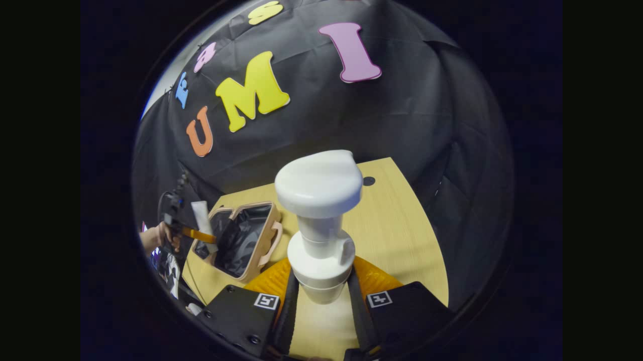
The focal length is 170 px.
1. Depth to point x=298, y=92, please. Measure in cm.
53.4
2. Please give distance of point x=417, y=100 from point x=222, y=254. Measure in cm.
106.7
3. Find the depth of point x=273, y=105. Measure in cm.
57.5
